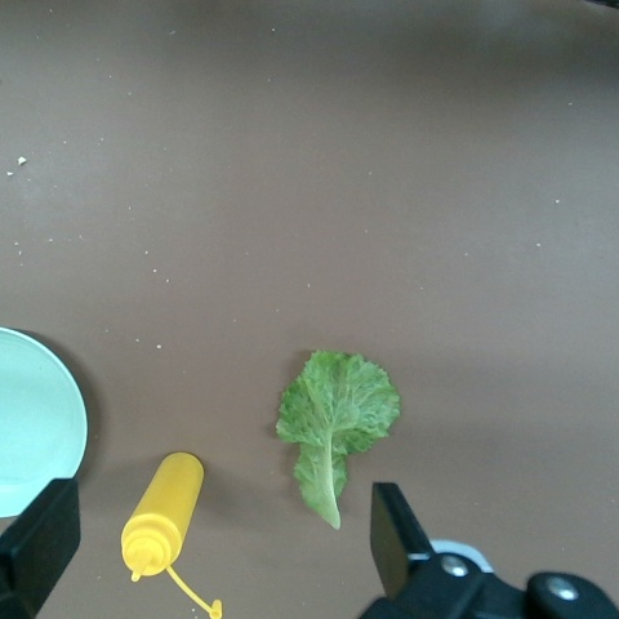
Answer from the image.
After swapping the positions of the yellow squeeze bottle at pixel 154,531 and the leaf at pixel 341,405 in an editor, which side of the leaf is the yellow squeeze bottle at pixel 154,531 on, left or right?
right

To swap the yellow squeeze bottle at pixel 154,531 and the leaf, which way should someone at the camera slide the leaf, left or right?
left

